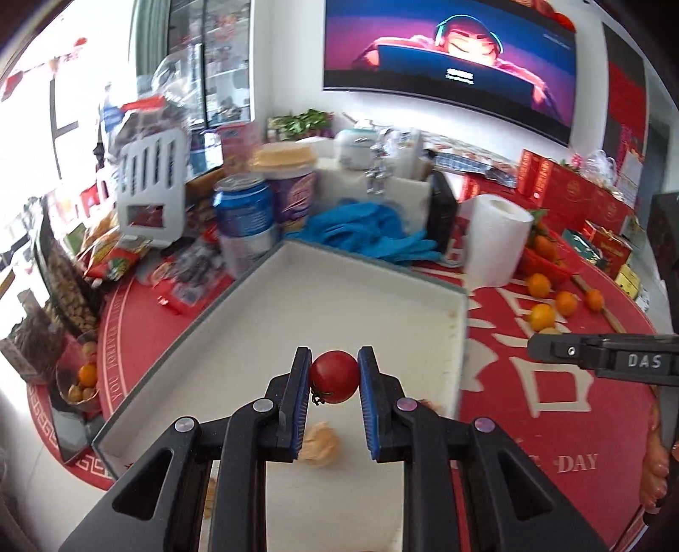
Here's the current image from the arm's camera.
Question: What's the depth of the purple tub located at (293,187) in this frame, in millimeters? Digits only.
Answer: 270

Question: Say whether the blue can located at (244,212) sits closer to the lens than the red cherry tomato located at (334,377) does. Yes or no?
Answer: No

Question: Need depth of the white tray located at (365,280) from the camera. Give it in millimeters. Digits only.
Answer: 283

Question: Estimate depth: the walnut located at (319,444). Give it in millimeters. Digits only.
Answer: 138

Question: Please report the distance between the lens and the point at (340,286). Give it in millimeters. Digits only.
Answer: 281

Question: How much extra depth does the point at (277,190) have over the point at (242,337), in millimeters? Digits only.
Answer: 43

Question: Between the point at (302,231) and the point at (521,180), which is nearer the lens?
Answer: point at (302,231)

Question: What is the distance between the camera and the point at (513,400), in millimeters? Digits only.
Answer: 176

